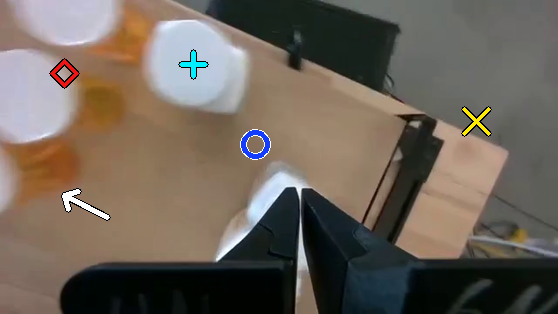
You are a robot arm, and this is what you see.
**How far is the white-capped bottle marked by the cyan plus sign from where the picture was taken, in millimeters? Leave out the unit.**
150

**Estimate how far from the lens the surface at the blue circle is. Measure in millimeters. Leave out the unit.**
224

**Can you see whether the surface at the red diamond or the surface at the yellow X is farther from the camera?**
surface at the yellow X

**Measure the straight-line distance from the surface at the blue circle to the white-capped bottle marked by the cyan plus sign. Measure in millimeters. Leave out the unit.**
88

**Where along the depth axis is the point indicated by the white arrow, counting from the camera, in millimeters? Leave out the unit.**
216

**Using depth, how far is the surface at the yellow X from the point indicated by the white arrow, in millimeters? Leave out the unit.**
1458

